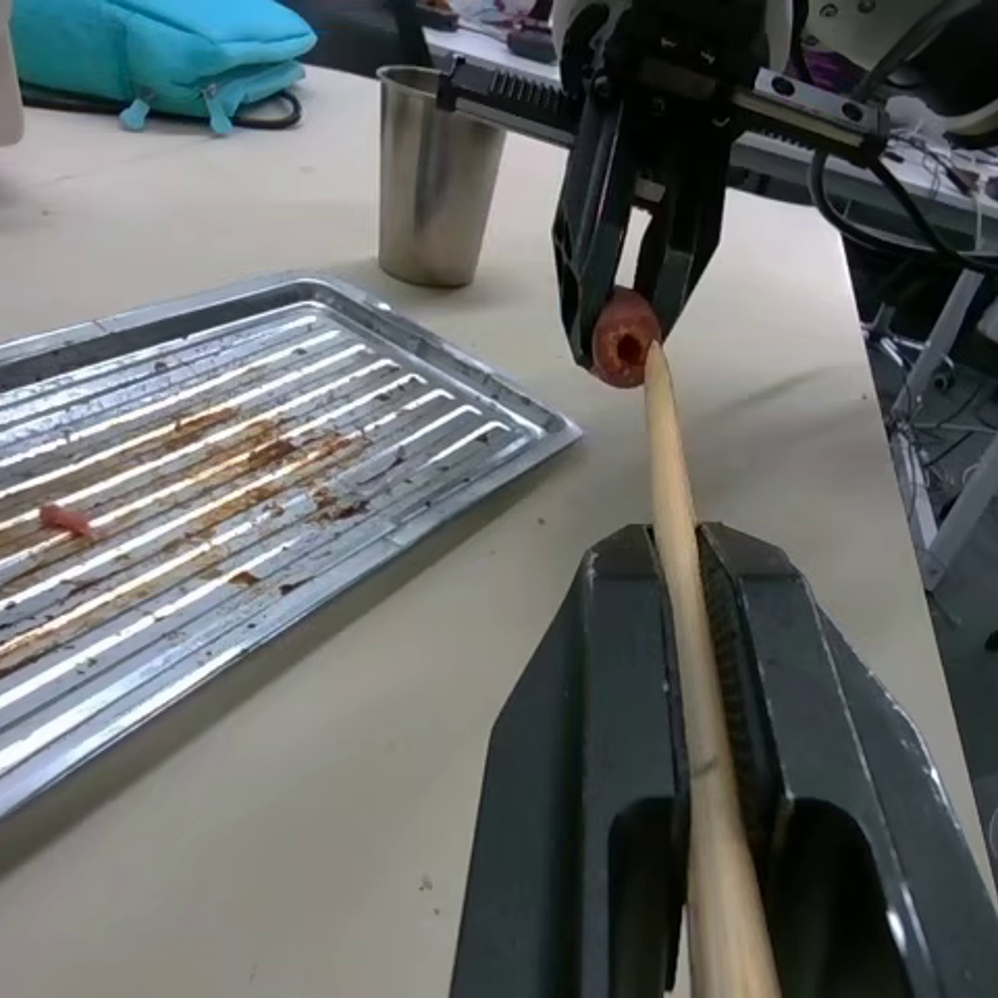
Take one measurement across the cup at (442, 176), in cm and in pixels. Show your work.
True size ≈ 5.4 cm
Opposite edges: (378, 178), (494, 176)
Size in pixels = √((494 - 378)² + (178 - 176)²) = 116 px
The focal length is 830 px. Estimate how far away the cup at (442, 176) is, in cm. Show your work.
Distance from the camera = focal length · true size / size in pixels = 830 · 5.4 / 116 = 38.6 cm
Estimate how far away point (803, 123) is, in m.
0.206
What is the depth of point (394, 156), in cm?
37.4
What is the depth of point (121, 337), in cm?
27.8
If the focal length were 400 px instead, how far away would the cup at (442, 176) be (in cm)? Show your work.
Distance from the camera = focal length · true size / size in pixels = 400 · 5.4 / 116 = 18.6 cm
